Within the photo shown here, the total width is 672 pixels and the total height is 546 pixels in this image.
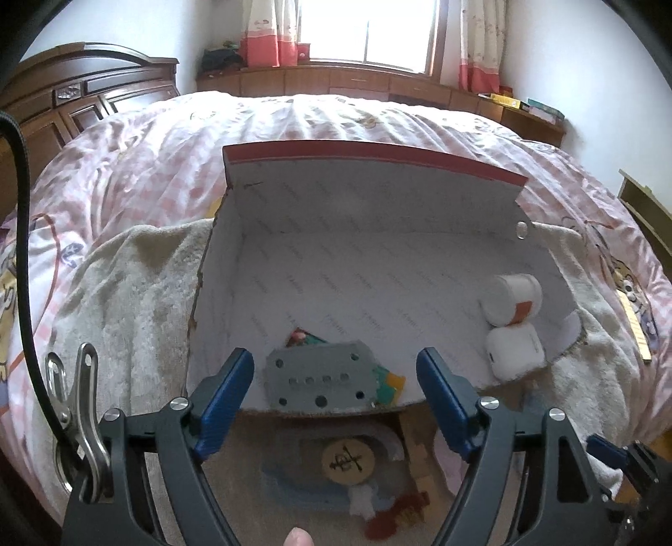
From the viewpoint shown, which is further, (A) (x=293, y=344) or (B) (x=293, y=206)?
(B) (x=293, y=206)

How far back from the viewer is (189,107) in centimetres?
60.7

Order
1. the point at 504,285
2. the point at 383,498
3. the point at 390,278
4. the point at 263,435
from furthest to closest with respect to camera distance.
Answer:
the point at 390,278 → the point at 504,285 → the point at 263,435 → the point at 383,498

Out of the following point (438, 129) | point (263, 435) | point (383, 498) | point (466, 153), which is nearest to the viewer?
point (383, 498)

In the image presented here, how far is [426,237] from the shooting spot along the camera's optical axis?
24.5 centimetres

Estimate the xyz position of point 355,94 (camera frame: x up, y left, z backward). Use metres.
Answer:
(1.618, -0.160, -1.796)

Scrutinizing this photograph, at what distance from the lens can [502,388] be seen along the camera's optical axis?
156mm

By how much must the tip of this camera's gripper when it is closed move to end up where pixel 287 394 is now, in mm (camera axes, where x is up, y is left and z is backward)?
(-30, 28, -9)

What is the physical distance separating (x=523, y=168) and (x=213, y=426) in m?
0.57

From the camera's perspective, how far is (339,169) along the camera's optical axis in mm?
186

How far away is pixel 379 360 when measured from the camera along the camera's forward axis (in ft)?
0.55

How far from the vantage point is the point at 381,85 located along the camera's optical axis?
174.5cm

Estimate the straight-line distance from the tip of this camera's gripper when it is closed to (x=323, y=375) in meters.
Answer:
0.02

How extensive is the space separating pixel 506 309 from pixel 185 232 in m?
0.30

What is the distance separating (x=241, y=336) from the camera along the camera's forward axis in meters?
0.17

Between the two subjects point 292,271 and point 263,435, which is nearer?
point 263,435

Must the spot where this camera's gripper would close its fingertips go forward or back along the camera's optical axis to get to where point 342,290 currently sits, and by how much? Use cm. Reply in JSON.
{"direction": "forward", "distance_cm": 6.9}

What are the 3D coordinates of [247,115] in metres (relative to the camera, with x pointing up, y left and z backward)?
(0.374, 0.199, -0.465)

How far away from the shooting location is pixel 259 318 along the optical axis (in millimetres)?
179

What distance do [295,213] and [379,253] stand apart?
81mm

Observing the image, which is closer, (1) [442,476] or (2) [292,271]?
(1) [442,476]

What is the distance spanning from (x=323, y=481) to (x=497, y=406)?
0.11 meters

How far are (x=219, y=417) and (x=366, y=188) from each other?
0.19 metres

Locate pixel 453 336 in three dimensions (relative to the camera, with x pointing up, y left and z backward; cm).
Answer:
(-4.1, -9.0, -18.1)

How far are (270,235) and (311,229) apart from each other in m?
0.04

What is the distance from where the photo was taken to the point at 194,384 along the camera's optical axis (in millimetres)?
106

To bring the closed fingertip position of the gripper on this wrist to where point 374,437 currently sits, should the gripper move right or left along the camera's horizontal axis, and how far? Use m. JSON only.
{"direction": "right", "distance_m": 0.021}
